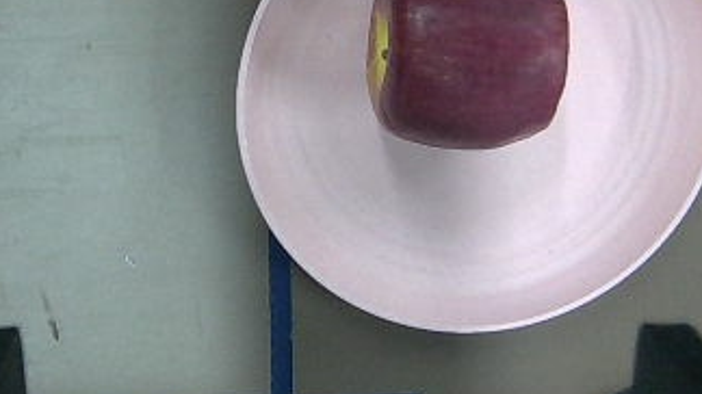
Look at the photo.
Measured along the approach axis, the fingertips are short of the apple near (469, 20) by 20 cm.
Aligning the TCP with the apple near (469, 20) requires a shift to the right.
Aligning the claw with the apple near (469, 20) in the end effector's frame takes 6 cm right and 3 cm up.
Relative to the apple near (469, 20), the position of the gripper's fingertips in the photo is lower.
